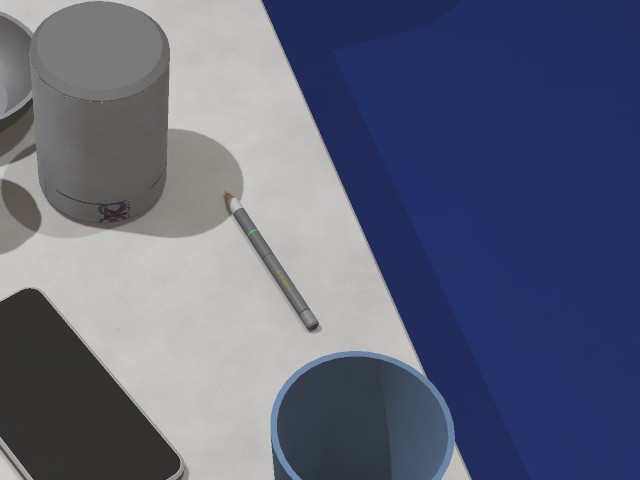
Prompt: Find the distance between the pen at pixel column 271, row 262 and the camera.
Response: 33.8 in

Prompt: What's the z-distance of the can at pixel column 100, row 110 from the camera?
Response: 31.2 in

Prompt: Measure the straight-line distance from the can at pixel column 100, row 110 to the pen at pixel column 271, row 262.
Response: 5.3 in

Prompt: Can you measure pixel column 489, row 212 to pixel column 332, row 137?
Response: 8.1 in

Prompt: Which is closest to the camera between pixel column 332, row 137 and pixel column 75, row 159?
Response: Pixel column 75, row 159

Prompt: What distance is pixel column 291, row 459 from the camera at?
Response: 28.9 in

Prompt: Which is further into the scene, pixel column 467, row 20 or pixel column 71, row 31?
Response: Pixel column 467, row 20

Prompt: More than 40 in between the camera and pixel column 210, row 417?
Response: No

